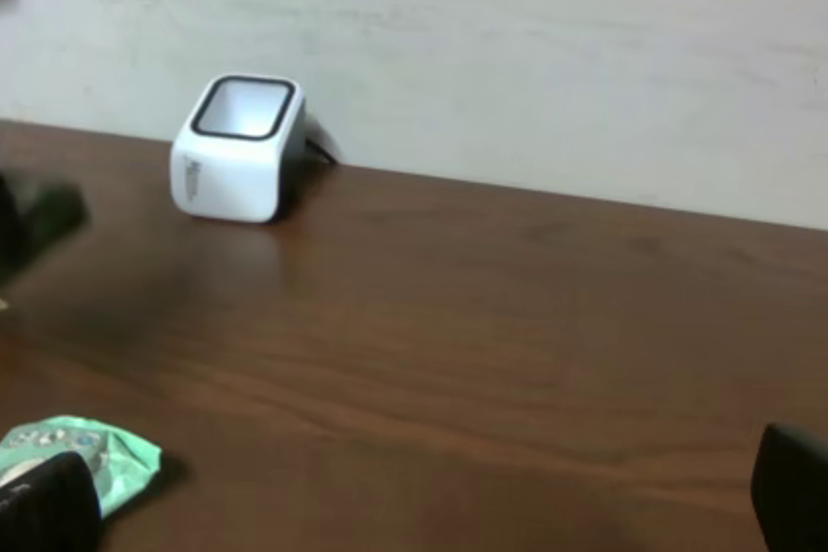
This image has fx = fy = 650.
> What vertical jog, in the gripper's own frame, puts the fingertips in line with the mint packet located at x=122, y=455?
Move the gripper 120 millimeters down.
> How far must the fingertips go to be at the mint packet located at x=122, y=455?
I'd put it at 226 millimeters.
